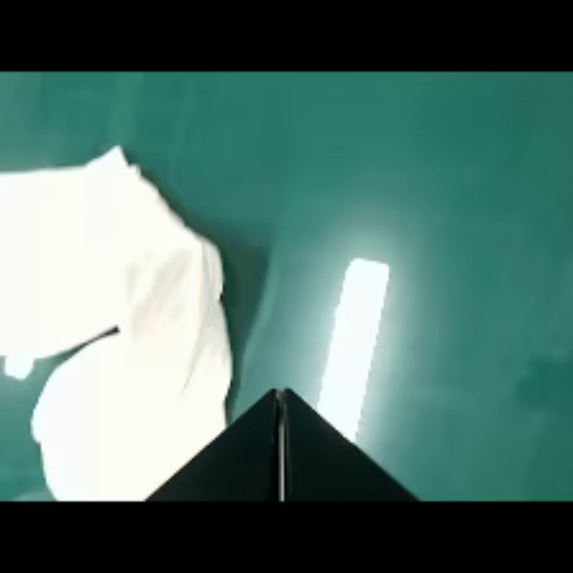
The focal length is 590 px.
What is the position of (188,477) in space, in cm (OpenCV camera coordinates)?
(-1.1, 3.0, 11.1)

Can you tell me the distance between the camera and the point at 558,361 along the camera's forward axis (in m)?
0.413

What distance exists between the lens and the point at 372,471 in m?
0.117

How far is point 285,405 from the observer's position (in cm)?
15.5

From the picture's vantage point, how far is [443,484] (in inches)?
17.67

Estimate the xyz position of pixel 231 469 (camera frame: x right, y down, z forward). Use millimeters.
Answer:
(-3, 30, 115)

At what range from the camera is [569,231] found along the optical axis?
0.415 m

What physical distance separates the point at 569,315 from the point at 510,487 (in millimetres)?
130

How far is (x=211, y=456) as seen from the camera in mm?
122

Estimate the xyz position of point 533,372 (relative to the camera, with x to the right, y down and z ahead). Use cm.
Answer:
(20.3, 3.9, 42.0)

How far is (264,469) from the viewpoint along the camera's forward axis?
0.116 metres

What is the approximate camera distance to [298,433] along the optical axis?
5.36 inches

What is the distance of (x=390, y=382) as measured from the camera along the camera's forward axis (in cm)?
46.8
